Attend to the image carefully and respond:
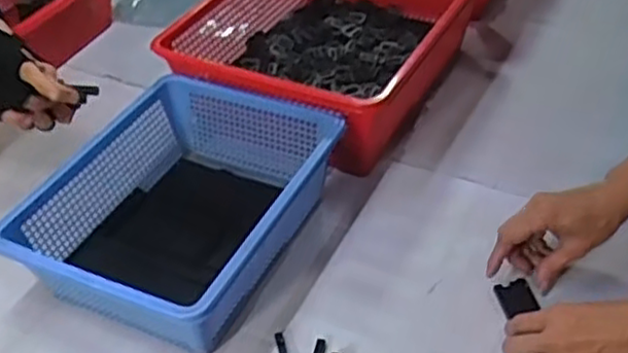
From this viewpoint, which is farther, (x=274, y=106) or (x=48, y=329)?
(x=274, y=106)

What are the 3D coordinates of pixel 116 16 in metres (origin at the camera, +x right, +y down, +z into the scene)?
(-0.329, -0.266, 1.222)

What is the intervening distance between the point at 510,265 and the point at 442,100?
12.50 inches

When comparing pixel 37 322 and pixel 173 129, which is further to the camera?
pixel 173 129

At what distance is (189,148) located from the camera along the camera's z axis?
2.933 ft

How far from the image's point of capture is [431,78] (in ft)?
3.375

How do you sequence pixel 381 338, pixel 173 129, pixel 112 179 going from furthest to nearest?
pixel 173 129
pixel 112 179
pixel 381 338

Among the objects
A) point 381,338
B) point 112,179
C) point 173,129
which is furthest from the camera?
point 173,129

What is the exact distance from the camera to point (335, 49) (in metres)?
0.990

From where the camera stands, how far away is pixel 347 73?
37.32 inches

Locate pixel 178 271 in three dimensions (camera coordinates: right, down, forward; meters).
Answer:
(-0.139, 0.098, 0.736)

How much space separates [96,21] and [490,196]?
0.747 m

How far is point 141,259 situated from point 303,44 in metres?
0.399

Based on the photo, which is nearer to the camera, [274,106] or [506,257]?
[506,257]

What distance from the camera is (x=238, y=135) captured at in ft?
2.818

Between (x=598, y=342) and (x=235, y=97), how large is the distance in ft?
1.546

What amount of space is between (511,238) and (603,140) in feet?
1.767

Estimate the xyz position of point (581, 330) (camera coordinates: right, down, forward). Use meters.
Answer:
(0.213, 0.123, 0.566)

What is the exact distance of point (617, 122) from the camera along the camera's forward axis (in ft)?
3.758

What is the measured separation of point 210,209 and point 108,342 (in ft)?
0.684

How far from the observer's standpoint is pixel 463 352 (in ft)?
2.149

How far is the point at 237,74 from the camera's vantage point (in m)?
0.808

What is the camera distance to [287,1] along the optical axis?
1.274 metres
